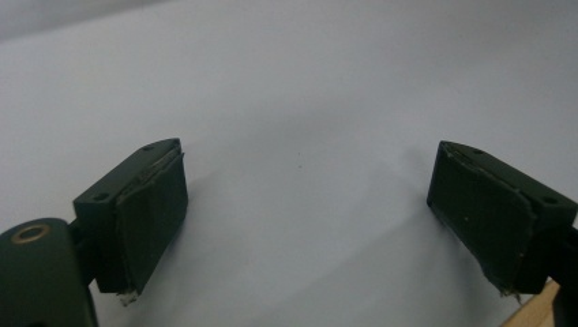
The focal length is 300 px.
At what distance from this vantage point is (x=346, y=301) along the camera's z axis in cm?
8.4

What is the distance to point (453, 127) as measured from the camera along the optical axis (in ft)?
0.40

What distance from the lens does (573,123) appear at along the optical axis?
127mm

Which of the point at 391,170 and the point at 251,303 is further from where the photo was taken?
the point at 391,170

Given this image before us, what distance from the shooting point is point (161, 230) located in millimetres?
72

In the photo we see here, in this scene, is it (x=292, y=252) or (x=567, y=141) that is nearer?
(x=292, y=252)

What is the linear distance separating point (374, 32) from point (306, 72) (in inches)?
2.06

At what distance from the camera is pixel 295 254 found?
0.09 metres

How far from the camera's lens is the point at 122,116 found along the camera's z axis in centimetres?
12.1

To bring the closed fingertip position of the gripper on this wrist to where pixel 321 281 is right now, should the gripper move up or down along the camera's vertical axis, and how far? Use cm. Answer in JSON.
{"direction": "down", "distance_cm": 2.8}

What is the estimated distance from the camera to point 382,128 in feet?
0.40

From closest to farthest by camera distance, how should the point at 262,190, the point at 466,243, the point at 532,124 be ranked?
the point at 466,243 → the point at 262,190 → the point at 532,124

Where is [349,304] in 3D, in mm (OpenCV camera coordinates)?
(18, 41, 84)

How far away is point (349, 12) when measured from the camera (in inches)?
6.67

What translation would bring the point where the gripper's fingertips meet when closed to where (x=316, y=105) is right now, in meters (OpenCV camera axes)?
(0.002, -0.031, 0.015)

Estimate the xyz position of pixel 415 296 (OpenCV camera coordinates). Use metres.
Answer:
(0.037, 0.039, 0.086)

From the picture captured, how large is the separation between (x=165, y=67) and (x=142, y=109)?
28 mm

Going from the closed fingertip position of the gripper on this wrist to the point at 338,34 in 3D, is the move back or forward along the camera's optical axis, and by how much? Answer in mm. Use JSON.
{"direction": "forward", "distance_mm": 45}

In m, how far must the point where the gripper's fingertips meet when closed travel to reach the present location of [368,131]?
0.03

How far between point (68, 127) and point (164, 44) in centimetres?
6.1

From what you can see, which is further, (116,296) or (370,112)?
(370,112)

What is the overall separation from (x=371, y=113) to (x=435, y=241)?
57mm

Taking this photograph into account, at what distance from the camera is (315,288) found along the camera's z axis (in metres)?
0.09

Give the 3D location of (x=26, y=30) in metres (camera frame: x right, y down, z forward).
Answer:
(-0.135, -0.069, 0.152)

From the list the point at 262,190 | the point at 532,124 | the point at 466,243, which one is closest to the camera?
the point at 466,243

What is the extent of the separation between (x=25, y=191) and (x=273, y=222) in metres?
0.09
